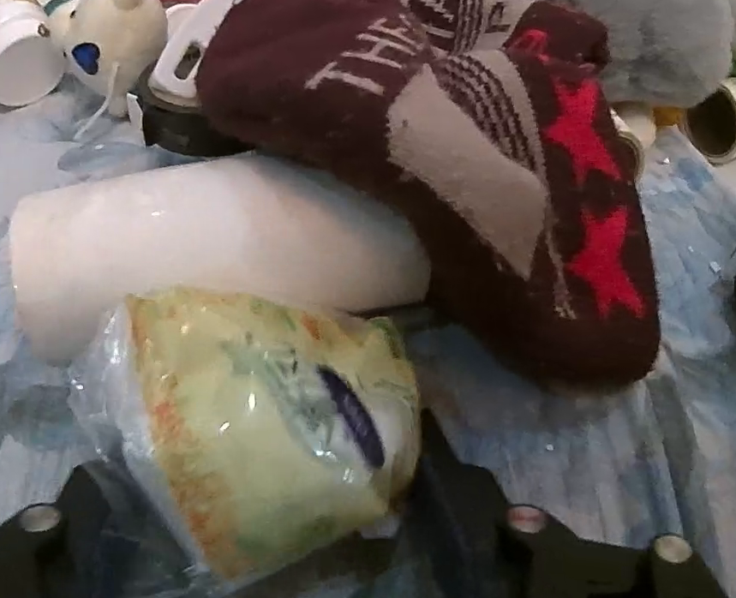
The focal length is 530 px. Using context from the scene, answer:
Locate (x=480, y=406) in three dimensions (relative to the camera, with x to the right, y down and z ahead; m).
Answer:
(0.031, 0.029, 0.140)

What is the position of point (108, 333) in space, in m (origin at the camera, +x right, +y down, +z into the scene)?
(-0.044, 0.006, 0.082)

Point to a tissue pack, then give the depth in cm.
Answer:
(271, 432), 7.9 cm

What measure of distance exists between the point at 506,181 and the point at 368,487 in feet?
0.222

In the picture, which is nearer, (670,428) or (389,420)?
(389,420)

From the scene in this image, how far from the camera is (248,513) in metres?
0.078

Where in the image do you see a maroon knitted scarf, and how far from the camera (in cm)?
[459, 149], 10.2 cm

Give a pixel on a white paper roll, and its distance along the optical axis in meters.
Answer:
(211, 235), 0.104 meters

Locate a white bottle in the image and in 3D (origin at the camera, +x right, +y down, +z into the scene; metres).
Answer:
(5,38), at (-0.157, -0.118, 0.172)

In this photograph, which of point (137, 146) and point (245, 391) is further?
point (137, 146)

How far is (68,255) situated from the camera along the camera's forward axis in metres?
0.098

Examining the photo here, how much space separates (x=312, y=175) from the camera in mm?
111

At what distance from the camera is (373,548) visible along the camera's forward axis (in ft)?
0.371

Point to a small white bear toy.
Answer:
(116, 20)

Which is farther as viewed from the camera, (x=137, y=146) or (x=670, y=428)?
(x=137, y=146)

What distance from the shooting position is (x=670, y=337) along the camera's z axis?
6.39 inches

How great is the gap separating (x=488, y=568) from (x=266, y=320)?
0.189 feet

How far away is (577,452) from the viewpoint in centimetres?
13.3

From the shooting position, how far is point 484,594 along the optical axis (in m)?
0.070

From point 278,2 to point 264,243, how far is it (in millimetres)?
102

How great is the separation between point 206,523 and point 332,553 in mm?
45

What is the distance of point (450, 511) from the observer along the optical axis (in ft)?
0.285
